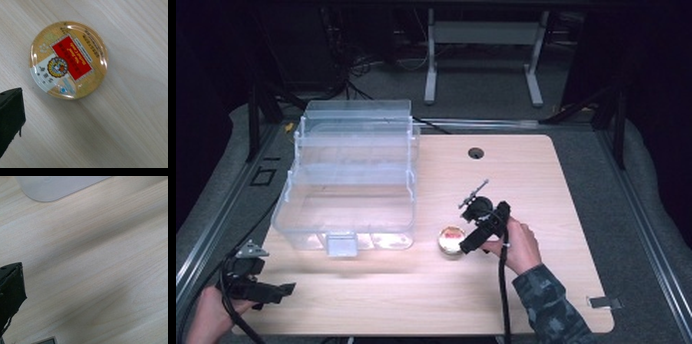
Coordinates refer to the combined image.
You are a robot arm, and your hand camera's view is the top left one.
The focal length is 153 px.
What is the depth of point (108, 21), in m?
0.16
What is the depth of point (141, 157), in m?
0.16
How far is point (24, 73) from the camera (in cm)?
15.2
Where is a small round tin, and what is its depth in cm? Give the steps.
Pixel: (68, 59)
Edge pixels: (40, 32), (95, 87)
Apparent size = √((95 - 40)² + (87 - 32)²) = 78 px
Actual size ≈ 6.7 cm
Distance from the camera = focal length · actual size / apparent size = 153 · 6.7 / 78 = 13.1 cm
